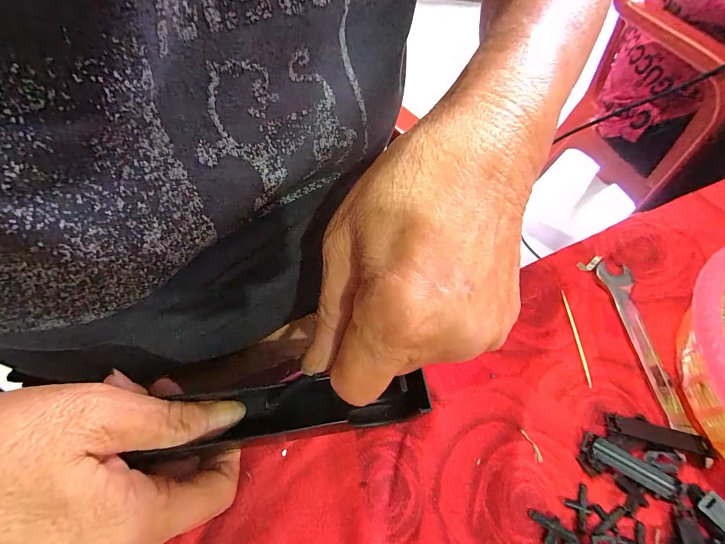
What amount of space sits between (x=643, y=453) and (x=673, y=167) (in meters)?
0.420

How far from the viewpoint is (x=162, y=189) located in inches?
5.30

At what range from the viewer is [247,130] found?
0.150m

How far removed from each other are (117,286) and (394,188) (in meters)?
0.121

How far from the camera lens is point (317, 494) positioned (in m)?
0.171

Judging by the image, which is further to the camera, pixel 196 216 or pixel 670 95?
pixel 670 95

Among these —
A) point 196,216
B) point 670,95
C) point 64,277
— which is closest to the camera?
point 64,277

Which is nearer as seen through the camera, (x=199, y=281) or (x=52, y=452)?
(x=52, y=452)

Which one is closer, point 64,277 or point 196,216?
point 64,277

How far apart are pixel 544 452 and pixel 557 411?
0.079 ft

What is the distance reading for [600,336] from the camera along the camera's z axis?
0.204 metres

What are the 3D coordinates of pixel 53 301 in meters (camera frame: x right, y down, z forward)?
(-0.119, 0.011, 0.129)

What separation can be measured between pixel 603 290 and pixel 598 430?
3.59 inches

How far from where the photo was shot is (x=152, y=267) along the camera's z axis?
144 mm

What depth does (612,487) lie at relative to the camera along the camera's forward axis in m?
0.166

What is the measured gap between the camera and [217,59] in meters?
0.131

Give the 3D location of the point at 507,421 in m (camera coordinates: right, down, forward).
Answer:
(0.080, 0.083, 0.185)

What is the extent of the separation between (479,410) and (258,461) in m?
0.125

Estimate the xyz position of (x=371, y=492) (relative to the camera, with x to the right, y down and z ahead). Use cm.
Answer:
(0.5, 11.1, 16.8)

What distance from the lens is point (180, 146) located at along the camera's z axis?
13.5 cm

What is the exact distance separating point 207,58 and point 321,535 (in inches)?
8.57

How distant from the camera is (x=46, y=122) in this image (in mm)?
102

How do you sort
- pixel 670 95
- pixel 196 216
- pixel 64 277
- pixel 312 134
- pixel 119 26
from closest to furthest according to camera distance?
pixel 119 26, pixel 64 277, pixel 196 216, pixel 312 134, pixel 670 95
